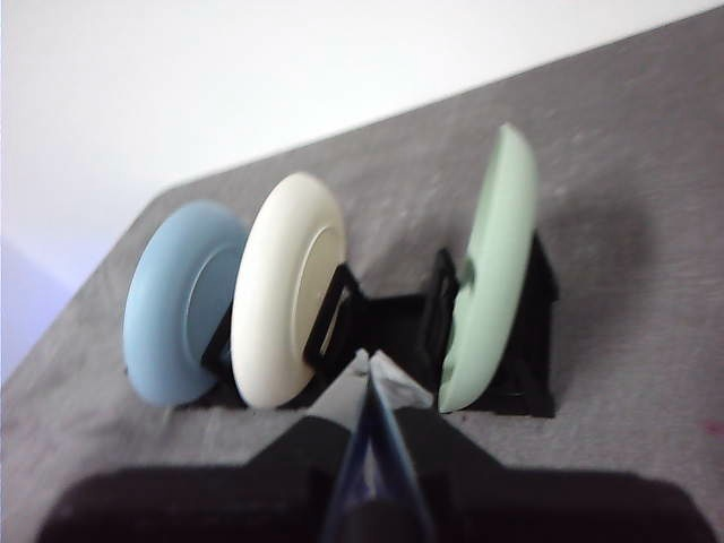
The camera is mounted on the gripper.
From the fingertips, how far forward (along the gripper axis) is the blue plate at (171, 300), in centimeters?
around 27.2 cm
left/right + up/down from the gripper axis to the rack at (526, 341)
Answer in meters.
right 0.099 m, down 0.087 m
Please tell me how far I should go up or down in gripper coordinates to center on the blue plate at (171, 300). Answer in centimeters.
down 10.5 cm
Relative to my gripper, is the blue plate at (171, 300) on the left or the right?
left
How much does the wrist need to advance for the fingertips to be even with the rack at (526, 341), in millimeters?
around 171 mm
